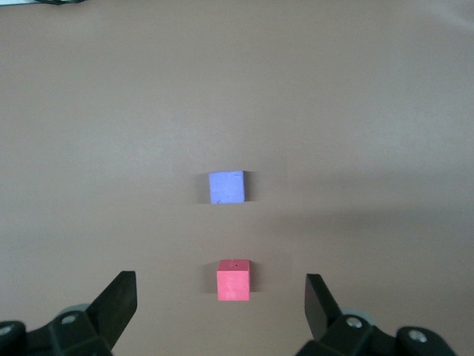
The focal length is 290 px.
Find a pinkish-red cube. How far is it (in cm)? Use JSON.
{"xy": [233, 280], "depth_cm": 54.2}
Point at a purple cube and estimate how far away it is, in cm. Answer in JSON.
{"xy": [227, 186], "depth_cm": 52.7}
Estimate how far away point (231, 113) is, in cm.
57.9
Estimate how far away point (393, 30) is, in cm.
55.0
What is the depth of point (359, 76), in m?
0.560
